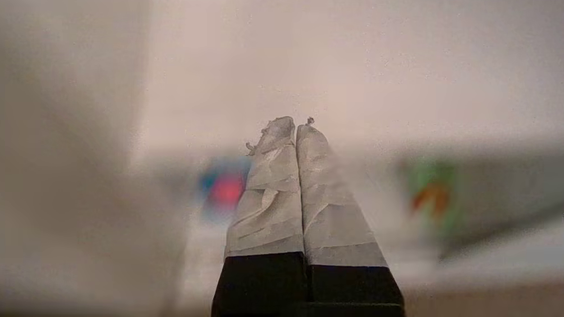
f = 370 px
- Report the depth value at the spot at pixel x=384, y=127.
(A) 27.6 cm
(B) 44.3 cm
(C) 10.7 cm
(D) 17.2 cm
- B
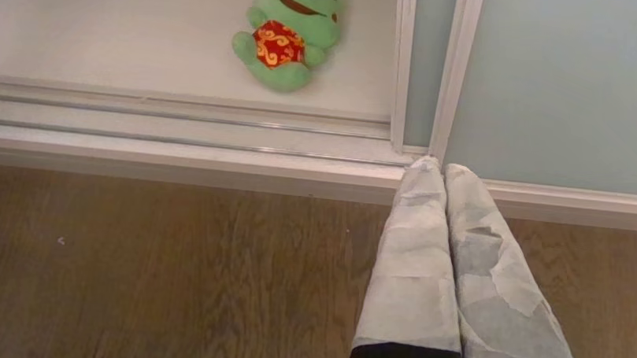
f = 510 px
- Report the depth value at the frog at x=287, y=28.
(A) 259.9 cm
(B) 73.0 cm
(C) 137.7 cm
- B
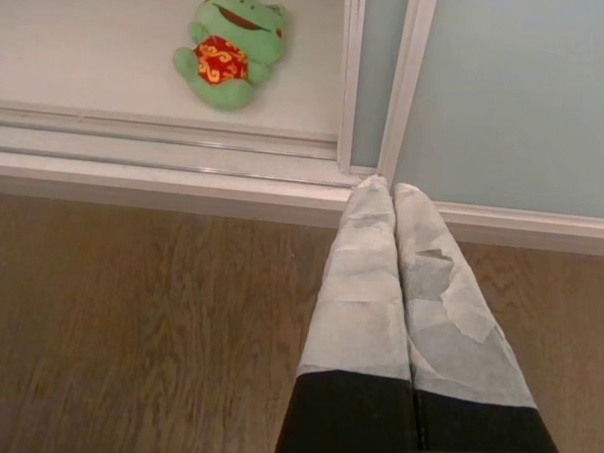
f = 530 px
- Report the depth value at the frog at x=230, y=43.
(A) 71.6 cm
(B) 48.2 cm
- A
